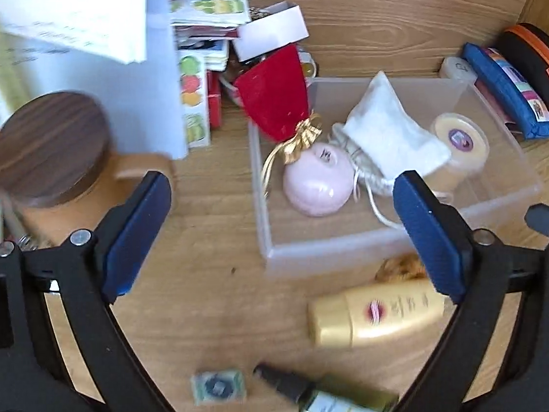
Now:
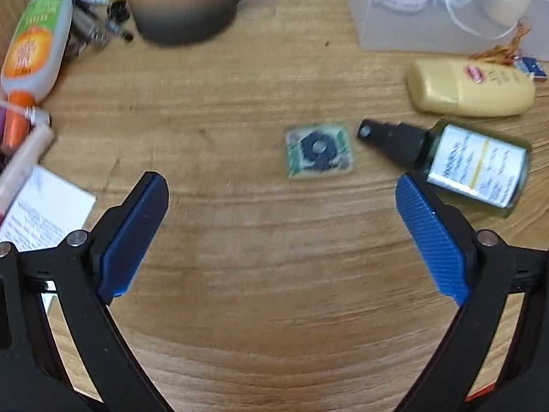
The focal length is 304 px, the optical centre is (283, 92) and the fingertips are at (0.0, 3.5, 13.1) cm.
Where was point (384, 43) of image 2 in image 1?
[288, 270]
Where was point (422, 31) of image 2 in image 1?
[332, 255]
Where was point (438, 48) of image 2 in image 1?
[349, 264]
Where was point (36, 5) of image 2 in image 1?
out of view
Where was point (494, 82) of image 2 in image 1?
[397, 315]
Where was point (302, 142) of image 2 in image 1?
[205, 384]
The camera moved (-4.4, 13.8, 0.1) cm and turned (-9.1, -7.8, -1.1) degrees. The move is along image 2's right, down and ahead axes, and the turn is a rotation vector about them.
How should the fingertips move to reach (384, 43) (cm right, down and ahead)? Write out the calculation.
Match in image 1: (288, 270)
Lens distortion: too large to triangulate
Estimated depth ≈ 21.5 cm
Right of the camera ≈ 7.5 cm
Down from the camera ≈ -3.7 cm
Offset = (right, down, depth) - fingertips = (7.5, -3.7, 21.5) - (0.0, 3.5, 13.1) = (7.5, -7.2, 8.4) cm
Between the fingers? no
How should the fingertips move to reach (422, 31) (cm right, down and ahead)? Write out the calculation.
Match in image 1: (332, 255)
Lens distortion: too large to triangulate
Estimated depth ≈ 20.6 cm
Right of the camera ≈ 10.3 cm
Down from the camera ≈ -4.5 cm
Offset = (right, down, depth) - fingertips = (10.3, -4.5, 20.6) - (0.0, 3.5, 13.1) = (10.3, -8.0, 7.5) cm
Between the fingers? no
